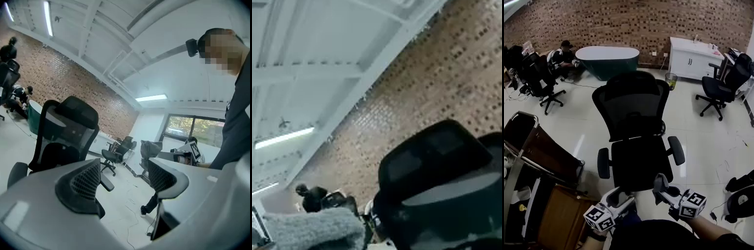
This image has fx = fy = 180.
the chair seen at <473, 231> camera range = 0.51 meters
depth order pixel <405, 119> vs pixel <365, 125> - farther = pixel <365, 125>
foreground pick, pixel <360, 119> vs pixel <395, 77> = pixel <395, 77>
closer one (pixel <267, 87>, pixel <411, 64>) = pixel <267, 87>
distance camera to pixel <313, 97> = 3.17 meters
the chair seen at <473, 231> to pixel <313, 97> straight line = 3.10 meters
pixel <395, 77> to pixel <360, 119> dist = 0.99 meters
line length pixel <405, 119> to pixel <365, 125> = 0.80 meters
